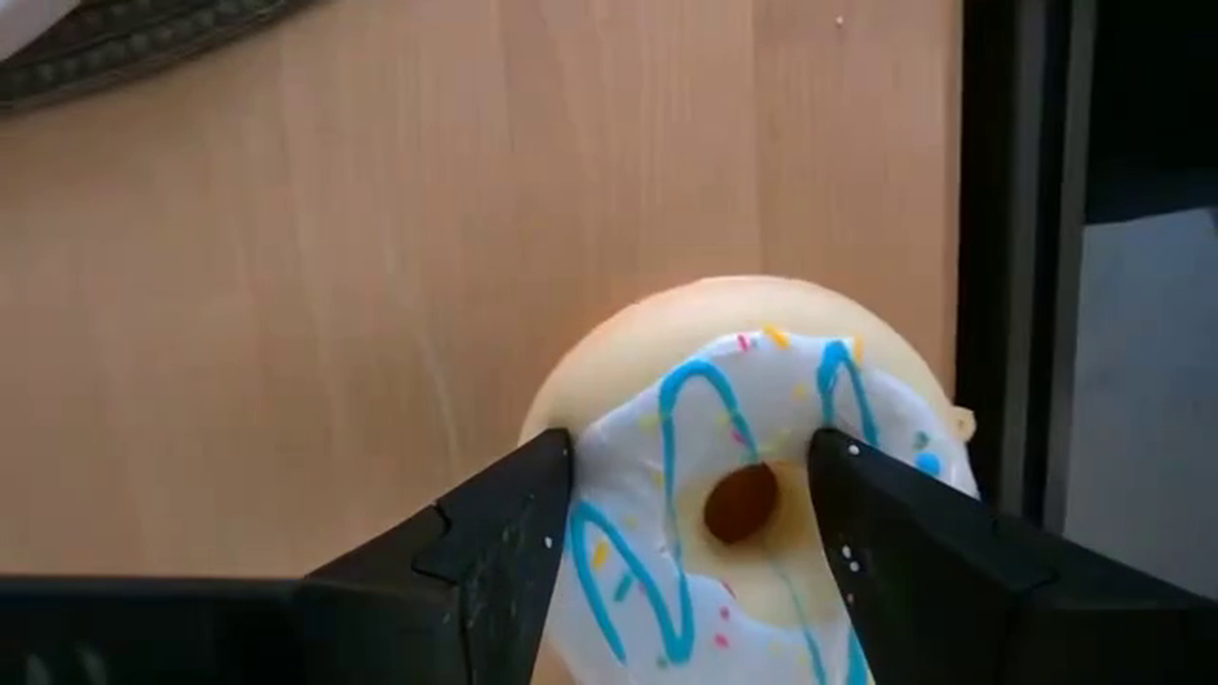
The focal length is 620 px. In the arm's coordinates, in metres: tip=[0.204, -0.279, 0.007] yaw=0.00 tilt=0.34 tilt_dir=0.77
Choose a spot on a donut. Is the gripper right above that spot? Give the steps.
Donut: pixel (691, 392)
Where the gripper would land: (671, 456)
Error right in the image ≈ 0.000 m
Error up in the image ≈ 0.013 m
Image right, in the arm's axes = (cos(yaw), sin(yaw)) = (cos(0.00), sin(0.00)) = (1.000, 0.000)
Image up, in the arm's axes = (-sin(yaw), cos(yaw)) = (0.000, 1.000)
Move = error right × image right + error up × image up = 0.000 × (1.000, 0.000) + 0.013 × (0.000, 1.000) = (0.000, 0.013) m
New position = tip + move = (0.204, -0.279) + (0.000, 0.013) = (0.204, -0.266) m
Distance to move = √(0.000² + 0.013²) = 0.013 m
Lined up (within 0.02 m)? 0.013 < 0.02, so yes
